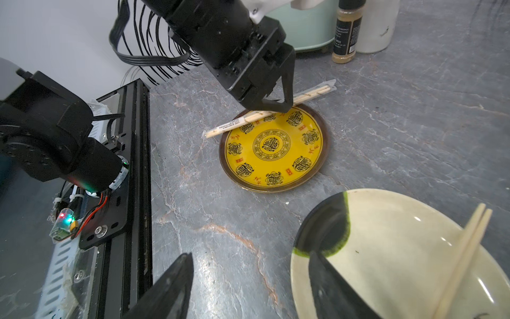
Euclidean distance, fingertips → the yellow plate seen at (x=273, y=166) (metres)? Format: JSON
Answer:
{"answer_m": 0.152}
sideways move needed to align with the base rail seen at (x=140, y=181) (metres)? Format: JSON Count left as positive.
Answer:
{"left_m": 0.177}
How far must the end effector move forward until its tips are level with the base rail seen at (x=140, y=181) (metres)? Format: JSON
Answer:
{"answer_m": 0.175}
